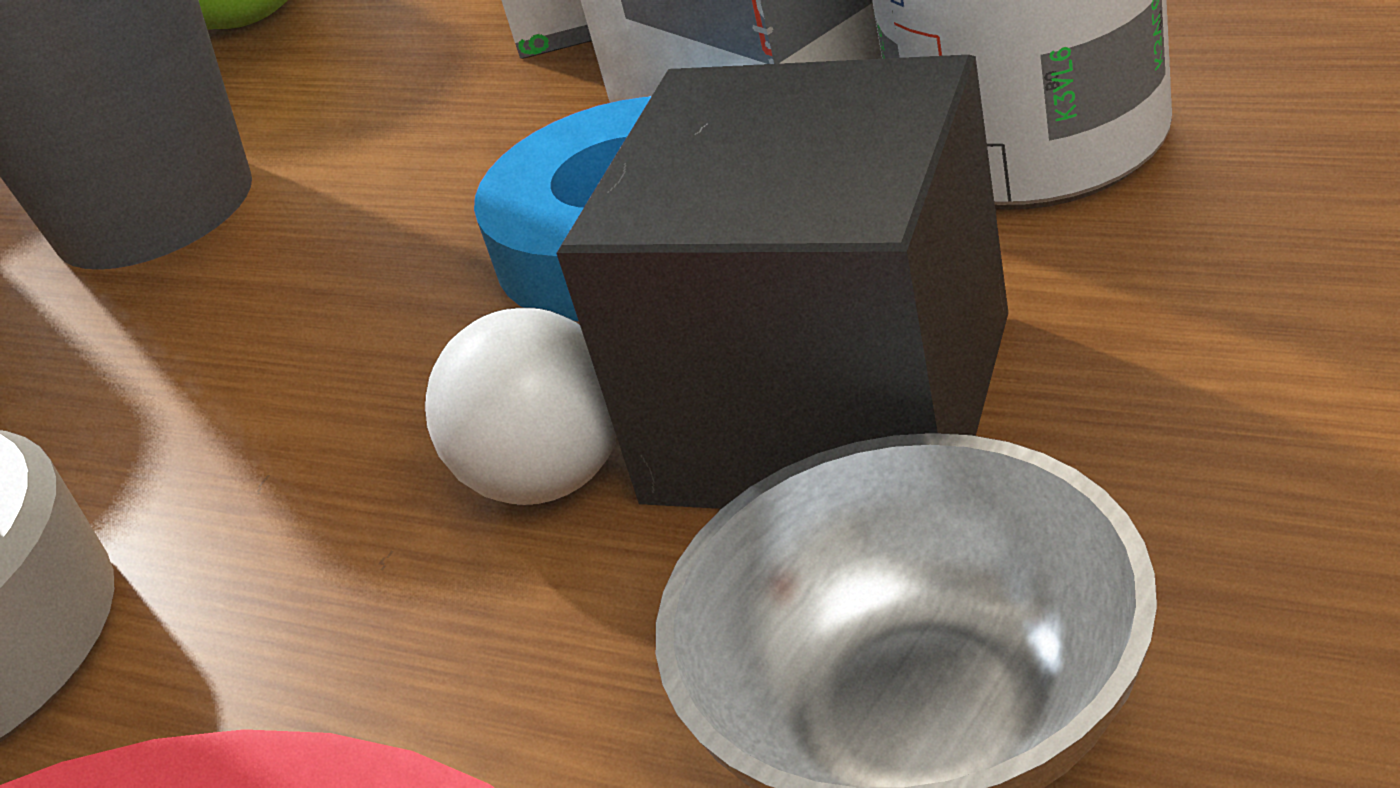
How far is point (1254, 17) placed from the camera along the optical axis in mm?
432

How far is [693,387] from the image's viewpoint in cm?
30.8

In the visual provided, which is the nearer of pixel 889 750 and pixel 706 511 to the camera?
pixel 889 750

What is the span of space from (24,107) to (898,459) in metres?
0.260

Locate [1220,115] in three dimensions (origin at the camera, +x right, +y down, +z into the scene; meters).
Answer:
(0.126, -0.067, 0.399)

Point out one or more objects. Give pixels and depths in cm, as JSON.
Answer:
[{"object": "bowl", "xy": [908, 619], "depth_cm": 29.0}]

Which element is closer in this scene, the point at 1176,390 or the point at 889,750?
the point at 889,750

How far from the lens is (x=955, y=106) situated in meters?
0.305

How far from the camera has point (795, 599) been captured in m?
0.291

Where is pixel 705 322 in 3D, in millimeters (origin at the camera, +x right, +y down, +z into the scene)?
(1, -13, 297)

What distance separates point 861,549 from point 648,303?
0.058 meters

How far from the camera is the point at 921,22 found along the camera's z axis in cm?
36.3

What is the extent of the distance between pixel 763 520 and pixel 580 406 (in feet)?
0.166

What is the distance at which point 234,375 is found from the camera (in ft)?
1.331

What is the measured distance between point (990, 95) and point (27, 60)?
0.781 ft

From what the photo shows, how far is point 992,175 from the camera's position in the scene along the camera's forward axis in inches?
14.91

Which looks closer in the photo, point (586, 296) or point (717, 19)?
point (586, 296)

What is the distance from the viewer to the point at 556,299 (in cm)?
38.9
